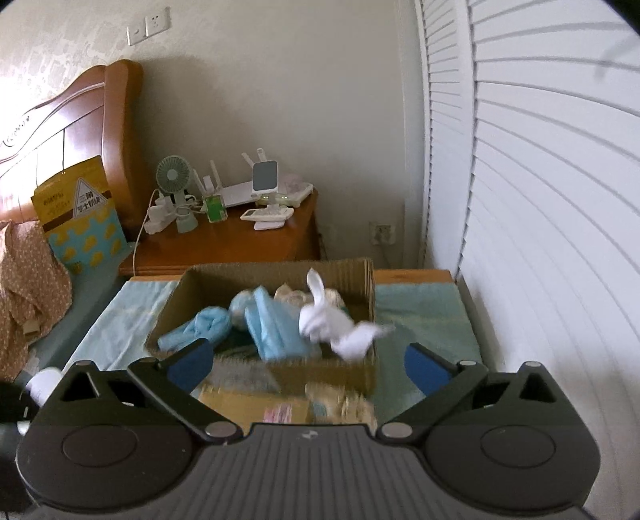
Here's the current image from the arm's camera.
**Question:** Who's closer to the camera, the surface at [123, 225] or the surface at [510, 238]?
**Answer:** The surface at [510, 238], it seems.

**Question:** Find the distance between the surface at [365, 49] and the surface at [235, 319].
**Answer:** Close to 30.5 in.

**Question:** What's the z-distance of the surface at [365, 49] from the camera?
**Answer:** I'd say 24.9 in.

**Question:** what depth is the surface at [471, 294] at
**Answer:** It's 14.4 in away.

